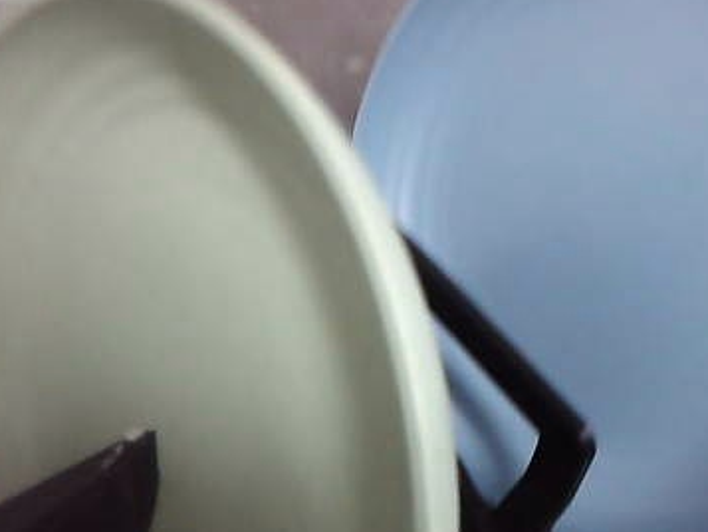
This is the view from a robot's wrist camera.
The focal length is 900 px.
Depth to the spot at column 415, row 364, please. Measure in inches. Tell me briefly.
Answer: Looking through the camera, the spot at column 415, row 364 is about 5.9 in away.
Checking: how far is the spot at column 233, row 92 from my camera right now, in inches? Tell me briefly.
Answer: The z-distance from the camera to the spot at column 233, row 92 is 7.7 in.
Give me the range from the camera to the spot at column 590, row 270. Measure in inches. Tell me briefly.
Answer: The camera sees the spot at column 590, row 270 at a depth of 11.0 in.
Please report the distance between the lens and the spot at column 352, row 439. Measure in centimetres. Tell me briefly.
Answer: The distance from the camera to the spot at column 352, row 439 is 17.9 cm.
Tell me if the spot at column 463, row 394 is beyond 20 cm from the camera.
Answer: yes
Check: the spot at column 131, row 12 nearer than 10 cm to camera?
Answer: no
